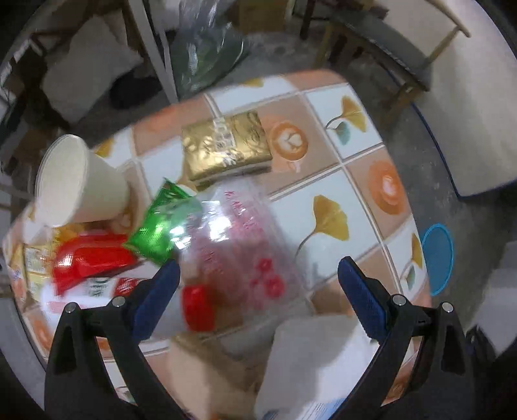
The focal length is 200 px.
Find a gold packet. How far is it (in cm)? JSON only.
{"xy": [226, 145], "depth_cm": 16.4}
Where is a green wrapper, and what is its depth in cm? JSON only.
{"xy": [162, 233], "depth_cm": 15.4}
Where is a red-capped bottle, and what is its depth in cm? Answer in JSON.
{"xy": [197, 307], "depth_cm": 12.8}
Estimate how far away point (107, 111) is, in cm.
71.9
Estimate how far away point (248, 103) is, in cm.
20.4
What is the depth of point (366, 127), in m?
0.215
